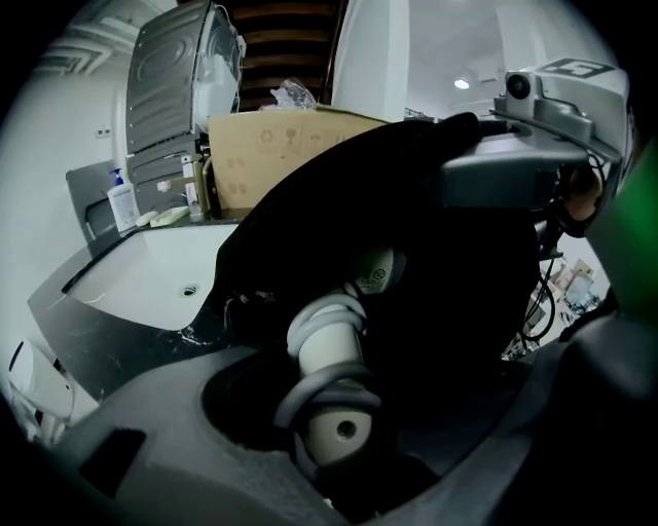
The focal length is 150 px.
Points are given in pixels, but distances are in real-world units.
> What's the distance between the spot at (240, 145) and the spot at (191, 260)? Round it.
Estimated: 0.34 meters.
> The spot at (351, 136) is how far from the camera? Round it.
The depth is 0.33 meters.
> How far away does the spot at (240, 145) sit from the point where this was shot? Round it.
It's 0.31 meters away.
